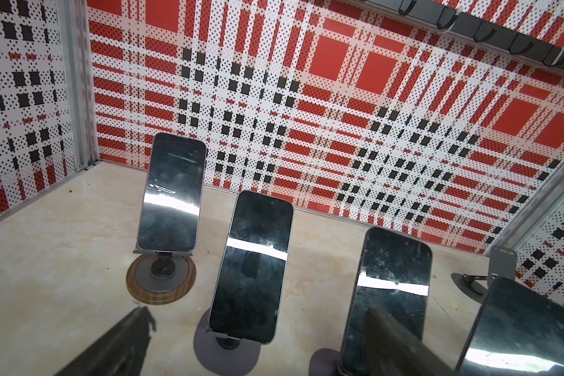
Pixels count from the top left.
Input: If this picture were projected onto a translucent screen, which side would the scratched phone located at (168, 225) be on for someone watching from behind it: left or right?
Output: right
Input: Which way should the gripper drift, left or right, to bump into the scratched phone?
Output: left
